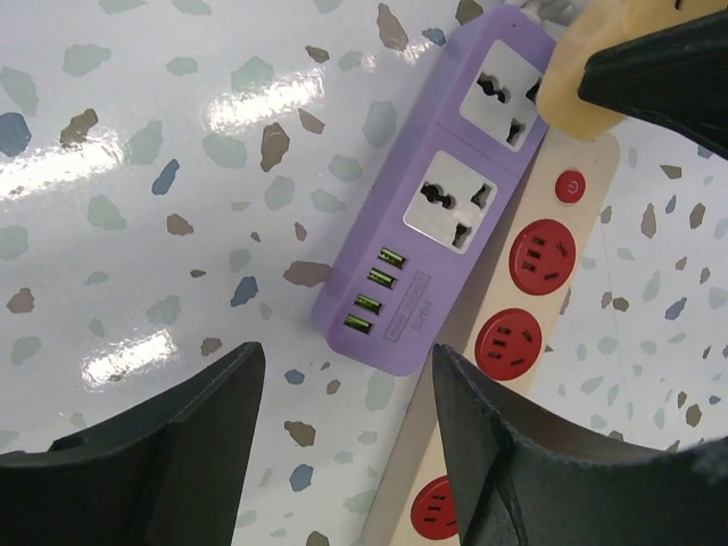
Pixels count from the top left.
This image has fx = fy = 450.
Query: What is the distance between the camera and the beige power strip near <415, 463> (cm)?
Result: The camera is 22.0 centimetres from the beige power strip near <415, 463>.
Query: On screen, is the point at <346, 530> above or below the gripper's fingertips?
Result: The point at <346, 530> appears below the gripper's fingertips in the camera image.
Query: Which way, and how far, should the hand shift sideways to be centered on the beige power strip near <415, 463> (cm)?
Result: Just about 3.0 centimetres to the right.
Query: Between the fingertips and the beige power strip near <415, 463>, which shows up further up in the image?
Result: The fingertips are further up in the image.
